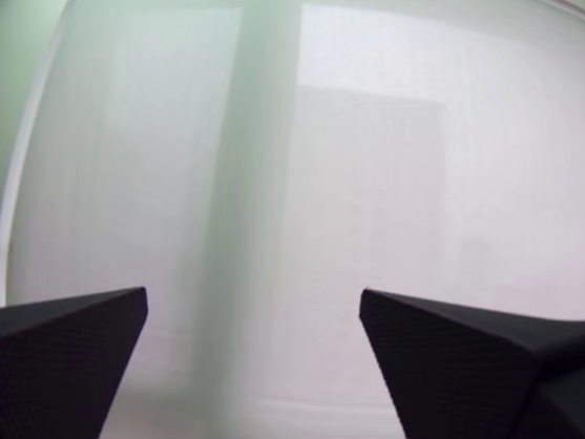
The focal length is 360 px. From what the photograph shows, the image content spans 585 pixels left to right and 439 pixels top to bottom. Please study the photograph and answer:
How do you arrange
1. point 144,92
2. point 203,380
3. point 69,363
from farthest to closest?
point 144,92
point 203,380
point 69,363

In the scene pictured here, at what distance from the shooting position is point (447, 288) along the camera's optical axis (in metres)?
0.606

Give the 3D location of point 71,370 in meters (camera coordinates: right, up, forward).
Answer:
(-0.046, -0.033, 0.062)

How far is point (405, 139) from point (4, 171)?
87.8 cm

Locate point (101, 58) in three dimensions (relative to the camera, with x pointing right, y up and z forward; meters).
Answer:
(-0.429, 0.370, 0.685)

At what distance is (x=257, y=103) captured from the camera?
0.658 metres

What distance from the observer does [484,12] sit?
2.211ft

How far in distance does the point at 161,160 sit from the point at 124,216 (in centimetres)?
13.1

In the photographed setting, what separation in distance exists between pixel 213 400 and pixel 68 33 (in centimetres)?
91.7

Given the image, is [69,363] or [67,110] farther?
[67,110]

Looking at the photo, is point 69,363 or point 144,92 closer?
point 69,363

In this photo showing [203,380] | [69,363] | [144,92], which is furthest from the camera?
[144,92]

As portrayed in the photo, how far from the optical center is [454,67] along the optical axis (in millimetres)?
656

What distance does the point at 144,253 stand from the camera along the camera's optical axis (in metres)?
0.628

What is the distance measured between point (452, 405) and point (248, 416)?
61.5 centimetres

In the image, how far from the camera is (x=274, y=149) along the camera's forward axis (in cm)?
64.6

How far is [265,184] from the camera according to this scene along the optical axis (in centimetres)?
63.9

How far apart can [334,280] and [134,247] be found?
369 millimetres

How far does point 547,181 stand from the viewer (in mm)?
622

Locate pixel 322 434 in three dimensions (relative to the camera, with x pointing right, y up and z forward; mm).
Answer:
(65, -388, 574)

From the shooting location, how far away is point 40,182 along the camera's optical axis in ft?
2.142

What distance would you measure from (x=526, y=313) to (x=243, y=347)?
0.553 metres
